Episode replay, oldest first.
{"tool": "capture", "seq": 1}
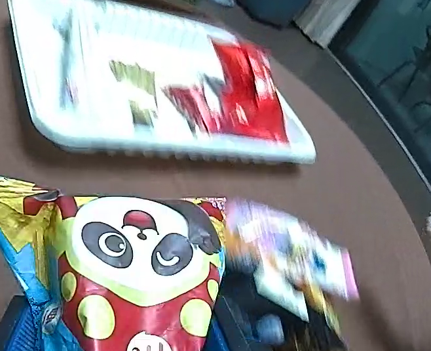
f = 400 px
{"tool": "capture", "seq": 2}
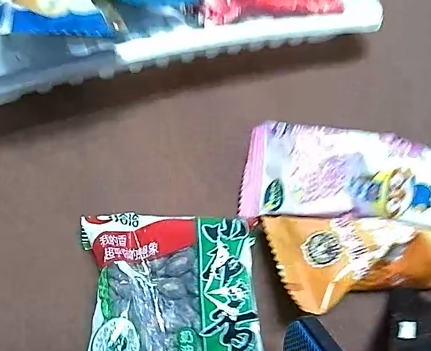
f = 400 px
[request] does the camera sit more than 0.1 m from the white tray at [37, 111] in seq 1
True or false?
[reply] true
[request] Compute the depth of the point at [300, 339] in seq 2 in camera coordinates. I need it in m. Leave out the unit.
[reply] 0.110
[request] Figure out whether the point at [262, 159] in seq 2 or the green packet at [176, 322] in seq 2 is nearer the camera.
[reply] green packet at [176, 322] in seq 2
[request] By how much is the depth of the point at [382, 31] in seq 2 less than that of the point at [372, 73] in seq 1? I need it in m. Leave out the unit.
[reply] 2.353
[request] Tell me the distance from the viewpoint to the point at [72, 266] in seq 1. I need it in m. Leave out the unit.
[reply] 0.094
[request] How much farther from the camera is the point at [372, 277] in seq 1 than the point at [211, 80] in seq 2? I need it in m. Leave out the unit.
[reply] 0.187
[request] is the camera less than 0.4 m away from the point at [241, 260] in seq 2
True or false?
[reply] true
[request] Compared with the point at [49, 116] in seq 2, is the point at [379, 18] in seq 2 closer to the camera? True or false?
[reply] false
